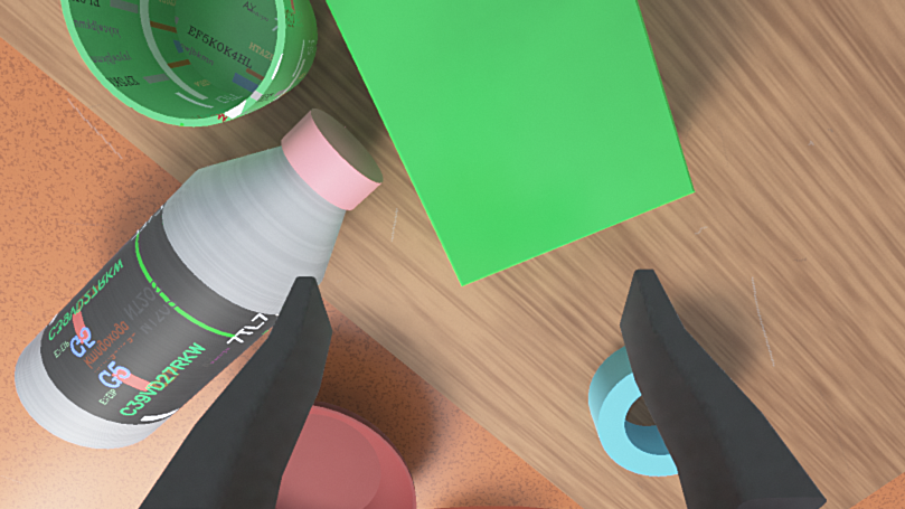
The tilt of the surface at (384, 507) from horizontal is 37 degrees.
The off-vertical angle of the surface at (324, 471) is 90 degrees.
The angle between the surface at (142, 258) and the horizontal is 38 degrees.
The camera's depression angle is 72 degrees.
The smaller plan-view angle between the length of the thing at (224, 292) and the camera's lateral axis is 42 degrees.
